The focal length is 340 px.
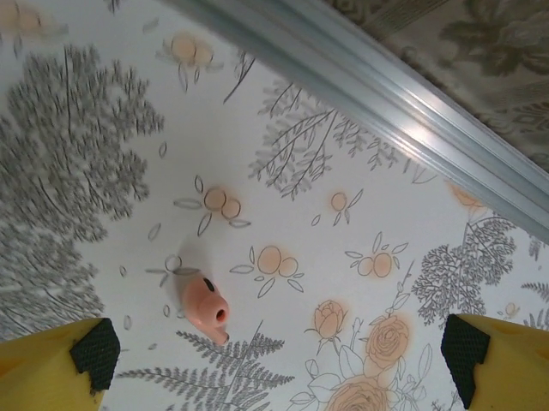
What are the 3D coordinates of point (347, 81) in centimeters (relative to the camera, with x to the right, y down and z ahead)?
(3.3, -5.8, 15.7)

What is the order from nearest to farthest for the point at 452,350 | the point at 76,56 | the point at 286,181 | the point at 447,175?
the point at 452,350 → the point at 76,56 → the point at 286,181 → the point at 447,175

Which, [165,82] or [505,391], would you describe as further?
[165,82]

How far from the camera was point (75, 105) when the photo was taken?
122mm

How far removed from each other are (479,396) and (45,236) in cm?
14.5

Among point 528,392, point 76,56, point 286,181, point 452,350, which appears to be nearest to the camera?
point 528,392

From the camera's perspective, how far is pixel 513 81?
0.19 meters

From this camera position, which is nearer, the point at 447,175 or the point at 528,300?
the point at 447,175

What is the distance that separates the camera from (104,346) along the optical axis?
8.8cm

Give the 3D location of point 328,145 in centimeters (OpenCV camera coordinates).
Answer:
(2.4, -2.8, 15.6)

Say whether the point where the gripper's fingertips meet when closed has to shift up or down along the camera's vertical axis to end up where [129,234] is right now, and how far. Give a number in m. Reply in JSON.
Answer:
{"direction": "up", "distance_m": 0.024}

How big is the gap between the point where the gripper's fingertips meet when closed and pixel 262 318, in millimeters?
63

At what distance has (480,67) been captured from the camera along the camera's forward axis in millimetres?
189

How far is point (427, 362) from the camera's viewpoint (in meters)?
0.19

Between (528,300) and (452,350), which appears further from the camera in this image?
(528,300)

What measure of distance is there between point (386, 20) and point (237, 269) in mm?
160

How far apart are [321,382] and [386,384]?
1.59 inches

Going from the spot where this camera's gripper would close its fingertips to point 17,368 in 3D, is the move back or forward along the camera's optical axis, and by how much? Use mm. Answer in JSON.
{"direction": "back", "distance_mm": 28}

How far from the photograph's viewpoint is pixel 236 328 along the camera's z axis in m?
0.15

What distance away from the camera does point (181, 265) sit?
0.458ft

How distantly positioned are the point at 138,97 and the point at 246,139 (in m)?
0.04

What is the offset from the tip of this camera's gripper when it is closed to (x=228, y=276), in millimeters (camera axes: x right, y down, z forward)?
(-22, -4, 53)

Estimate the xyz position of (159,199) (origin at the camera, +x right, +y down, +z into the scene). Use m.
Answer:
(-0.047, -0.002, 0.134)

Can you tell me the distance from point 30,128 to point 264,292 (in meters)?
0.11

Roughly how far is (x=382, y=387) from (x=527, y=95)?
0.612 feet

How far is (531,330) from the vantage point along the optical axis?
0.254ft

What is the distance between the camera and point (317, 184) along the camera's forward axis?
6.15 inches
